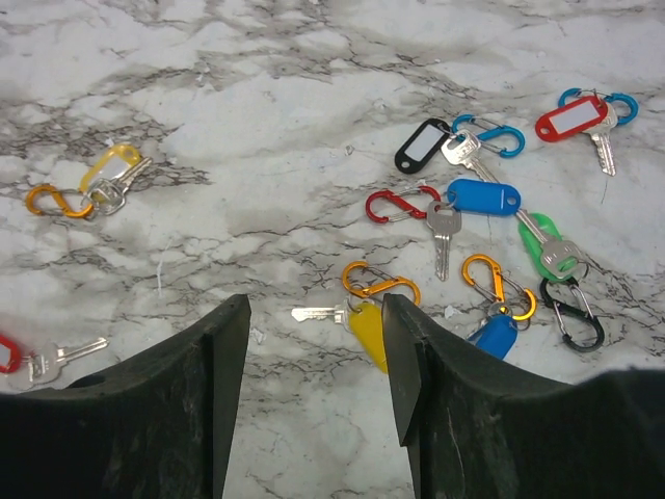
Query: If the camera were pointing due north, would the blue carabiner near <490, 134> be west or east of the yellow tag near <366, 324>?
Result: east
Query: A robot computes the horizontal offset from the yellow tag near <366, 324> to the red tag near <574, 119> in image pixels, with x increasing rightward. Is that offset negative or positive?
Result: positive
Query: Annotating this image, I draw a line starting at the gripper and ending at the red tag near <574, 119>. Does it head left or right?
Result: right
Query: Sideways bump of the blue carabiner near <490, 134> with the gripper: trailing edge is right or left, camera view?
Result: left
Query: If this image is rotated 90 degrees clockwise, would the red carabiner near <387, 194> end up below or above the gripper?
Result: below
